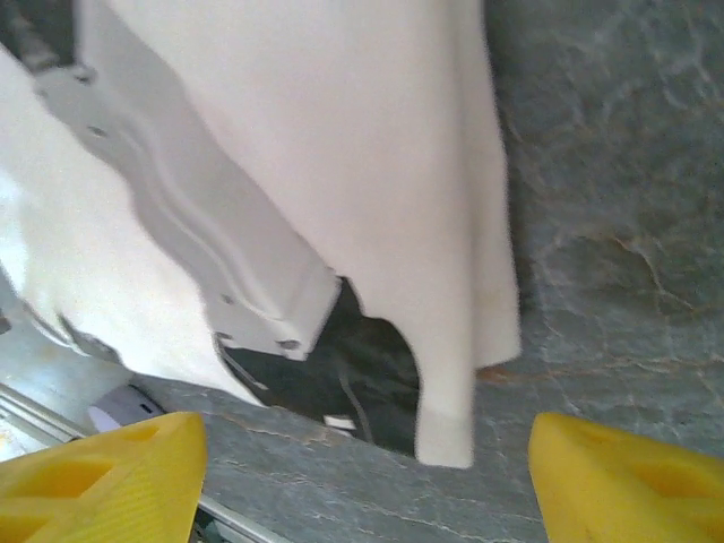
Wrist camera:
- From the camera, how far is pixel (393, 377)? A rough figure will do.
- approximately 11 centimeters
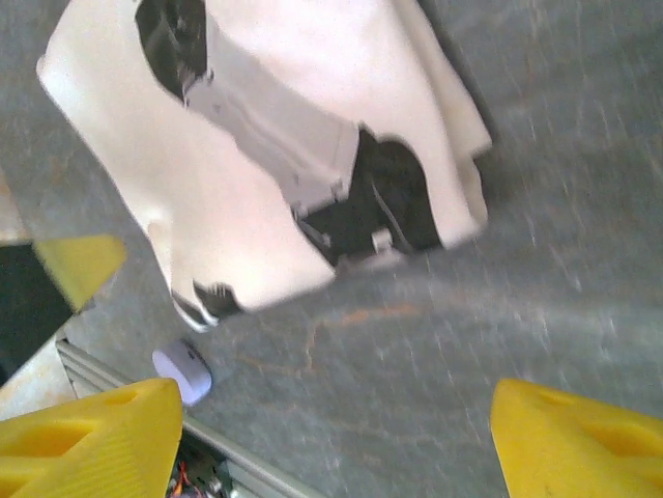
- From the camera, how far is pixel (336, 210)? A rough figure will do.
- approximately 17 centimeters
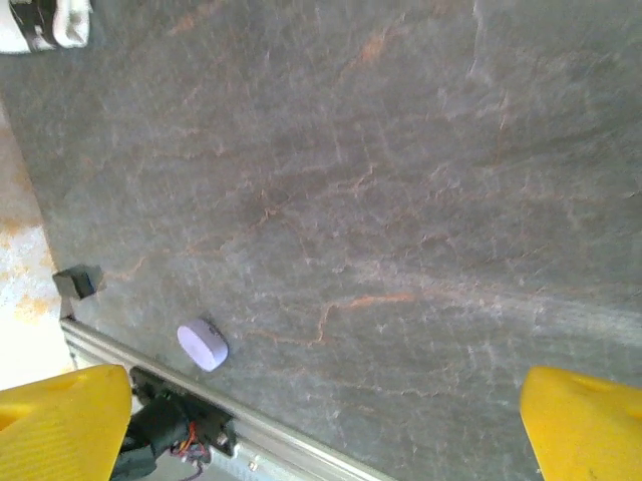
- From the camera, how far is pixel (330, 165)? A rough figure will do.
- approximately 28 centimeters
